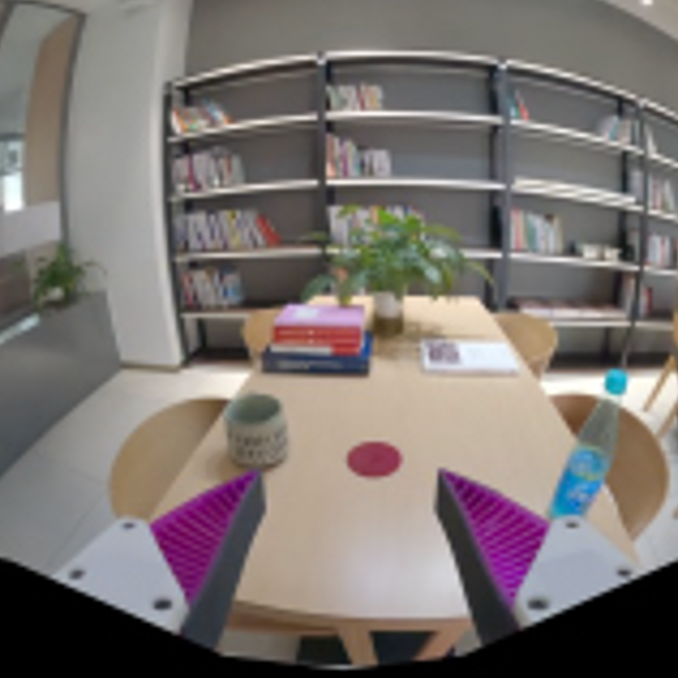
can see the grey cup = Yes
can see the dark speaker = No
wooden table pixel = (x=401, y=517)
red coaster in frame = Yes
